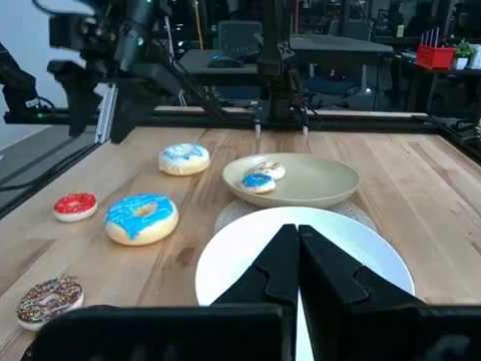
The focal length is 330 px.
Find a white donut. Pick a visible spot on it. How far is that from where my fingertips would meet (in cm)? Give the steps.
Where the fingertips would meet: pixel (301, 237), depth ≈ 10.9 cm
White donut: pixel (184, 158), depth ≈ 52.5 cm
Ahead = object depth - fingertip depth = 52.5 - 10.9 = 41.6 cm
Right of the fingertips ≈ -14.6 cm
Down from the fingertips ≈ -5.6 cm
Distance = √(ahead² + right² + down²) = √(41.6² + (-14.6)² + (-5.6)²) = 44.4 cm
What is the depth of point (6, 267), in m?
0.333
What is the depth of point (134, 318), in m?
0.035
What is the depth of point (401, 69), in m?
3.020
